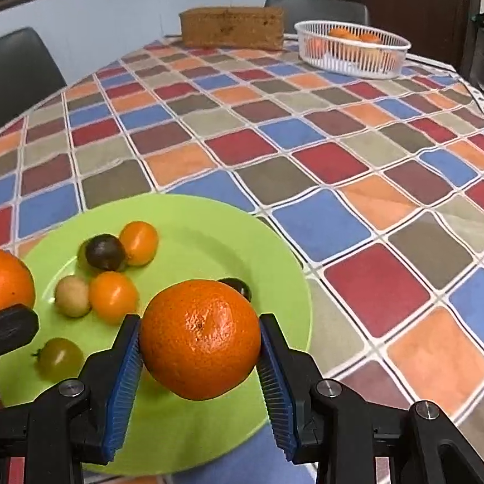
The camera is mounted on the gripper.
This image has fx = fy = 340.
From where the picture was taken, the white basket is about 582 millimeters away.
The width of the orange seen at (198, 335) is 39 millimeters.
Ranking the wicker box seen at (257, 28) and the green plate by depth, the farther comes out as the wicker box.
